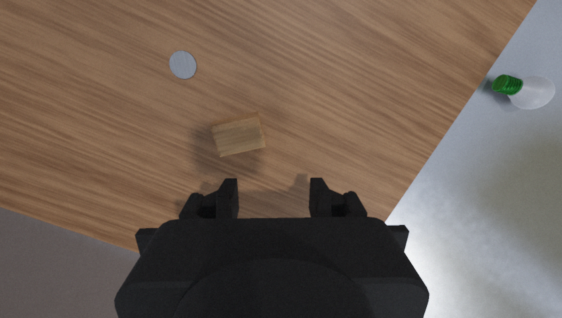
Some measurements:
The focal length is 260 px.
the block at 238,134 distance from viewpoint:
7.2 inches
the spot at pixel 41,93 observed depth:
7.2 inches
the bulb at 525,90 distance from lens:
6.9 inches
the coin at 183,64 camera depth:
7.0 inches
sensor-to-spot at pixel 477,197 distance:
8.8 inches
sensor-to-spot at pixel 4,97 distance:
7.2 inches
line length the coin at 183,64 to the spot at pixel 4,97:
5.1 inches
